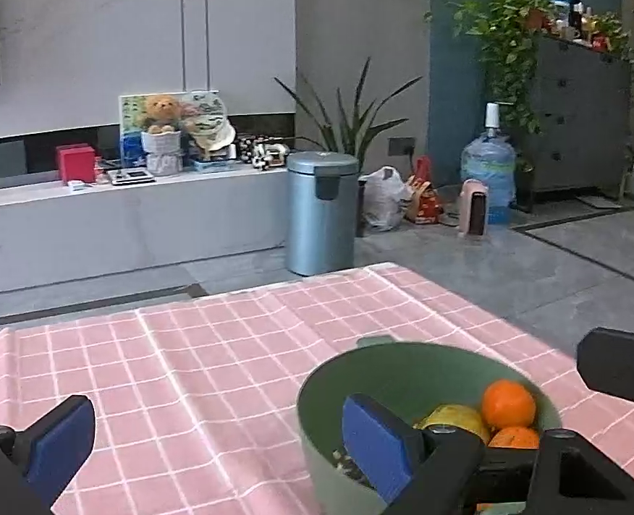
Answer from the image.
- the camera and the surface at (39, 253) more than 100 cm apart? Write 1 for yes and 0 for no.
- 1
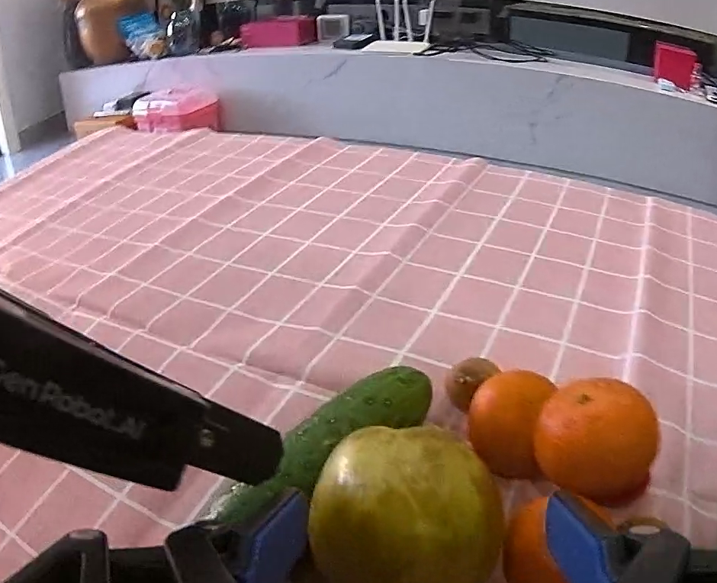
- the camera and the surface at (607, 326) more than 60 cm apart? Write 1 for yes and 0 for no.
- 0
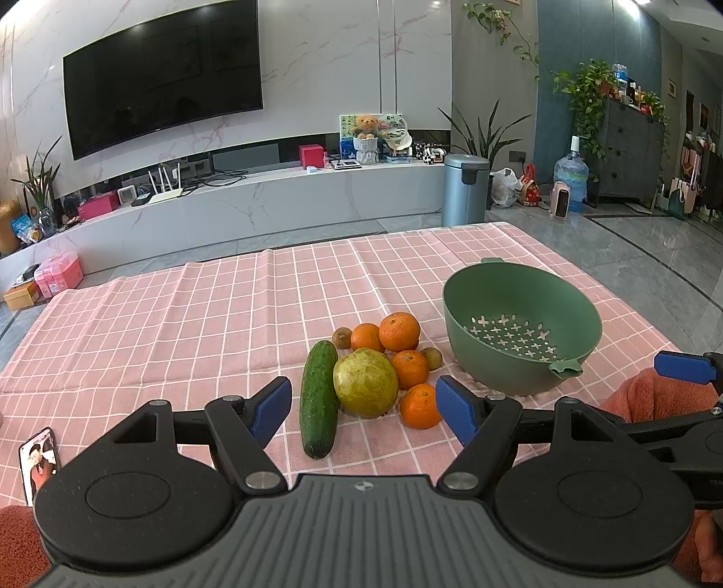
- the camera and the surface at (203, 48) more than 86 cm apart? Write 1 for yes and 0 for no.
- 1
